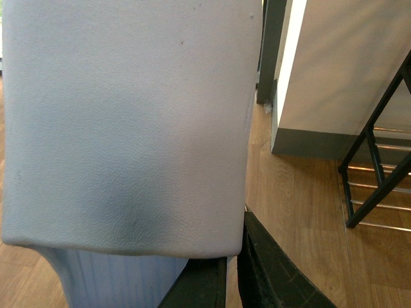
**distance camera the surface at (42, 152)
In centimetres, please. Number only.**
6.3

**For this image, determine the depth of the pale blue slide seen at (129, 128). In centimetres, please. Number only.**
6.2

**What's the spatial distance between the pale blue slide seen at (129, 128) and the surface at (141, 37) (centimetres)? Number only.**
2.2

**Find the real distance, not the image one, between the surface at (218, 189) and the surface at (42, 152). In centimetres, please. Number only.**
4.5

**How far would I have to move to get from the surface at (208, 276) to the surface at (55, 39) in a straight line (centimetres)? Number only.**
6.8

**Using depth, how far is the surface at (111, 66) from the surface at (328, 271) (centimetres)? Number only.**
65.4

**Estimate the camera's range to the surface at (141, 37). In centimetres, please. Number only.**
6.1

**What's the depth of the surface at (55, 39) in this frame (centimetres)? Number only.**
6.2

